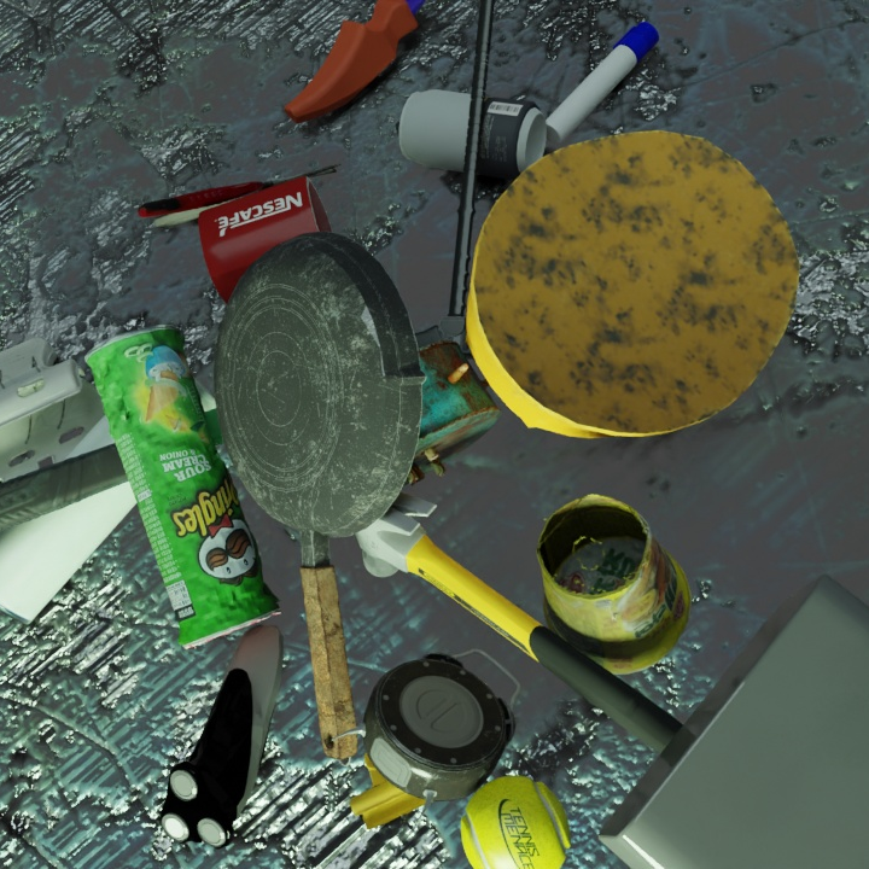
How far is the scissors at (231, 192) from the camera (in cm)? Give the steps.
Opposite edges: (138, 215), (337, 169)
Physical size across the line of sight ≈ 18.0 cm
Size in the image = √((337 − 138)² + (215 − 169)²) = 204 px
Focal length ≈ 1110 px
Depth = focal length × physical size ÷ size in the image = 1110 × 18.0 ÷ 204 = 97.9 cm
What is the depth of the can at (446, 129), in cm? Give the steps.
Opposite edges: (398, 125), (547, 145)
Physical size across the line of sight ≈ 12.8 cm
Size in the image = √((547 − 398)² + (145 − 125)²) = 150 px
Depth = focal length × physical size ÷ size in the image = 1110 × 12.8 ÷ 150 = 94.7 cm
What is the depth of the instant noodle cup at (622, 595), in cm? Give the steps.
Opposite edges: (613, 499), (613, 673)
Physical size across the line of sight ≈ 11.2 cm
Size in the image = 673 − 499 = 174 px
Depth = focal length × physical size ÷ size in the image = 1110 × 11.2 ÷ 174 = 71.4 cm
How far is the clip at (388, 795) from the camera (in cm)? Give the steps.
Opposite edges: (364, 758), (423, 805)
Physical size across the line of sight ≈ 5.0 cm
Size in the image = √((423 − 364)² + (805 − 758)²) = 75 px
Depth = focal length × physical size ÷ size in the image = 1110 × 5.0 ÷ 75 = 74.0 cm
